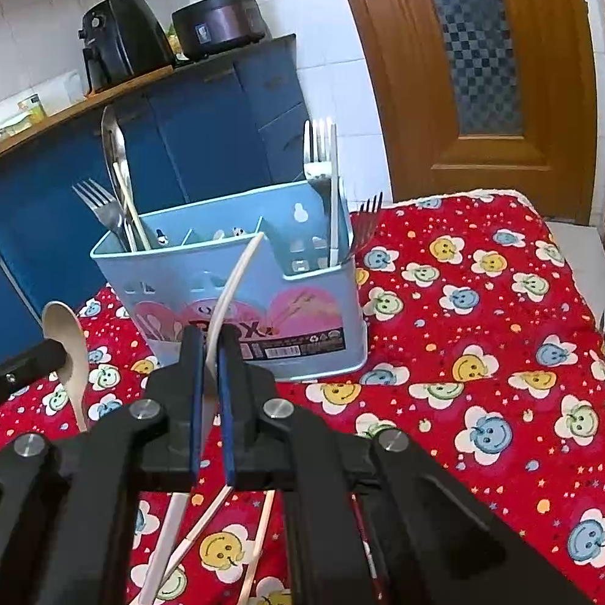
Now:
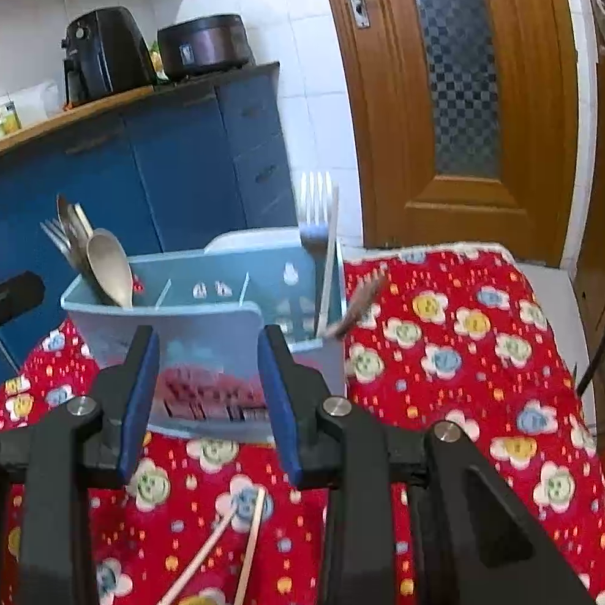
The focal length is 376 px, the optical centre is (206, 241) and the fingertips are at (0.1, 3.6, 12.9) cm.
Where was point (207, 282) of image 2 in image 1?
[225, 229]
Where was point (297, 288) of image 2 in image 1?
[308, 226]
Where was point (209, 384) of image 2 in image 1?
[231, 319]
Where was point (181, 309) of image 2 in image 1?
[199, 245]
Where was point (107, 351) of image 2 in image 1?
[135, 296]
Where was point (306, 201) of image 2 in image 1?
[310, 144]
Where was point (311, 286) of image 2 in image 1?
[322, 224]
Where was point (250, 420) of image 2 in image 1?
[272, 359]
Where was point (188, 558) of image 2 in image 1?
[213, 493]
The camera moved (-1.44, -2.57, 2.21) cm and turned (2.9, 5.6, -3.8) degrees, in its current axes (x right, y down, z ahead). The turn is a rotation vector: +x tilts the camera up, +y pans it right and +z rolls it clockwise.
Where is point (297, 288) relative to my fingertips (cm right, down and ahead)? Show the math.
Same point in image 1: (308, 226)
Lens distortion: small
With the camera's turn undone = (308, 226) rotated by (-2.9, -5.6, 3.8) degrees = (270, 251)
Disparity in y = 251 - 288 = -37 px
Pixels from centre = 251 - 241 = 10 px
Depth = (focal length · move down - pixels from centre · move ahead) / disparity = (376 · (-2.57) - 10 · 2.21) / (-37) = (-966.32 - 22.1) / (-37) = -988.42 / (-37) = 26.7 cm
Right of the camera ≈ 6.6 cm
Down from the camera ≈ 3.4 cm
From the fingertips = (right, down, depth) - fingertips = (6.6, 3.4, 26.7) - (0.1, 3.6, 12.9) = (6.5, -0.2, 13.8) cm
Between the fingers? no
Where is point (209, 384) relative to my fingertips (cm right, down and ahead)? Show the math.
Same point in image 1: (231, 319)
Lens distortion: too large to triangulate
Depth by eye ≈ 23.6 cm
Right of the camera ≈ 0.2 cm
Down from the camera ≈ 9.5 cm
From the fingertips = (right, down, depth) - fingertips = (0.2, 9.5, 23.6) - (0.1, 3.6, 12.9) = (0.1, 5.9, 10.7) cm
Between the fingers? no
